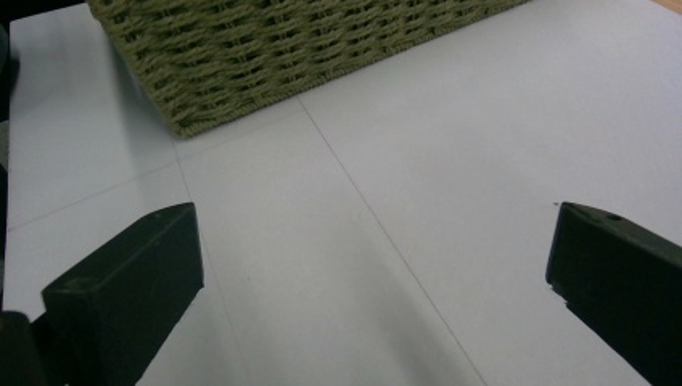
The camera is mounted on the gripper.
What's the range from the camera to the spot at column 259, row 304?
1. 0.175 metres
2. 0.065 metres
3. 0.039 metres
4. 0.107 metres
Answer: 1
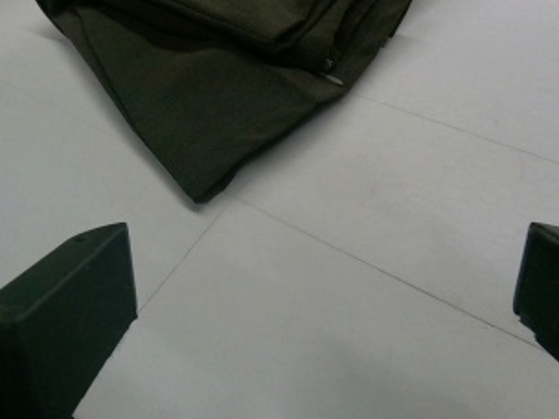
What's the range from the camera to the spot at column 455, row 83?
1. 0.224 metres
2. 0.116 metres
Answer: 1
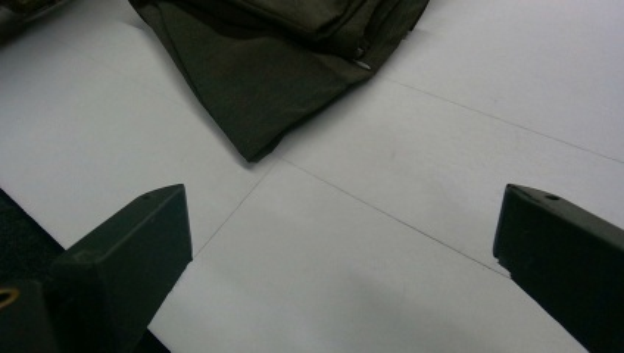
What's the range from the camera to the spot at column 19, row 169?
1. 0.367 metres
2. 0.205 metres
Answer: 2
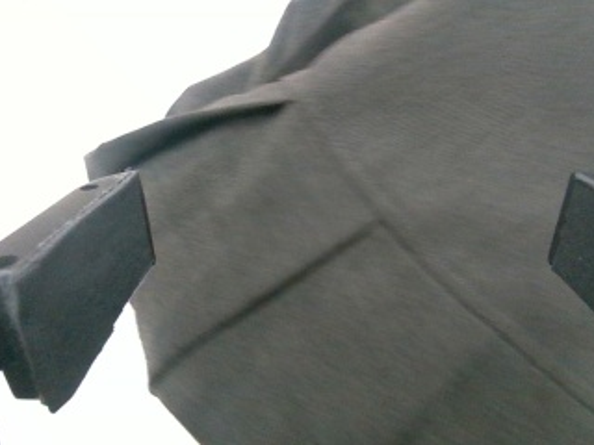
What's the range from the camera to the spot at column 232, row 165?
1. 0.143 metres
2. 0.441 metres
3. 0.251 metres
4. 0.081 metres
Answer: 1
